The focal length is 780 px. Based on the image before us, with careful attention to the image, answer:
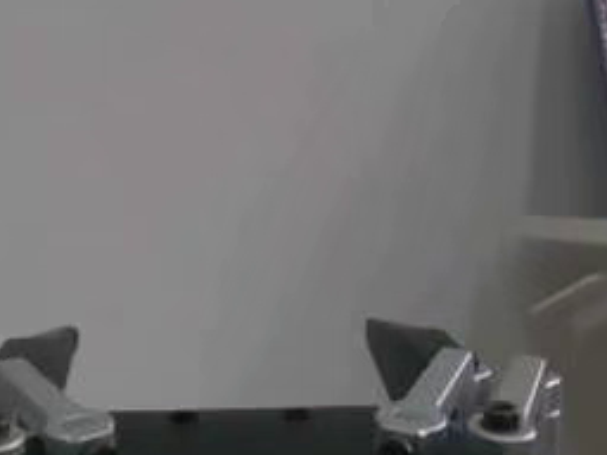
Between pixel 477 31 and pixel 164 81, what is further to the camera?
pixel 477 31

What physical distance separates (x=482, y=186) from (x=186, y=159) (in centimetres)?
27.7

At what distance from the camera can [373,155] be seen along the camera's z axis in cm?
69.4

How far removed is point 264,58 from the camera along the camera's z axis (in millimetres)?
653

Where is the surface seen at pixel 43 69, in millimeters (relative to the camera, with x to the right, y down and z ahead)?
(-204, -123, 586)

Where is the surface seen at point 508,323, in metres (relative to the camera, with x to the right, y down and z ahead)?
(0.184, 0.086, 0.750)

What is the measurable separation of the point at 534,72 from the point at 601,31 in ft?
0.230

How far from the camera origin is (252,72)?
650mm

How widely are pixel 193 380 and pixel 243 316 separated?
66mm

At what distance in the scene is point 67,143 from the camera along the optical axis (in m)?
0.596

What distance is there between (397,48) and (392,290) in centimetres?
21.3

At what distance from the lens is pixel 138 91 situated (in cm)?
61.4

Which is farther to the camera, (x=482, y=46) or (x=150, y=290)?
(x=482, y=46)

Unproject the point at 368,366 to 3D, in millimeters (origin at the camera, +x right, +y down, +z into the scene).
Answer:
(53, 119, 700)

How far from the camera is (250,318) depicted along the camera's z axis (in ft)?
2.158

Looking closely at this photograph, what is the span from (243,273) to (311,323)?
75mm

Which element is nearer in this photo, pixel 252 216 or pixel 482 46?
pixel 252 216

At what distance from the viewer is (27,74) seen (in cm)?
58.1

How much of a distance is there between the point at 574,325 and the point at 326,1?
357mm

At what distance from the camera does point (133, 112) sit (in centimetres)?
61.4

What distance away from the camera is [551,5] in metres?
0.755
